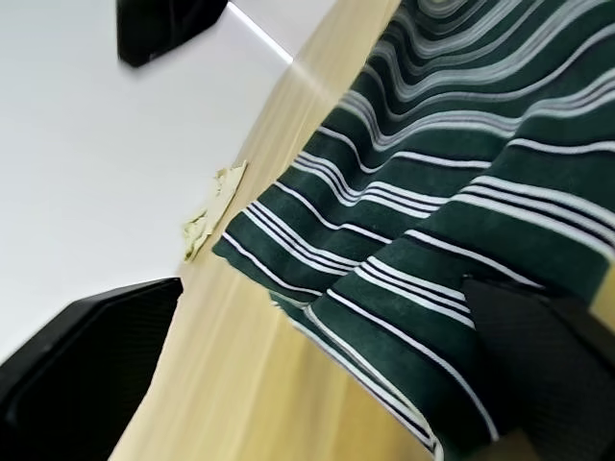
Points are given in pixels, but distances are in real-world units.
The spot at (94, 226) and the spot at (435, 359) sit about 25 inches from each other.
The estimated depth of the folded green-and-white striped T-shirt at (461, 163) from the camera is 5 inches.
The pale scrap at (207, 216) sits 24 inches from the camera.
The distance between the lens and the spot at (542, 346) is 2 inches.
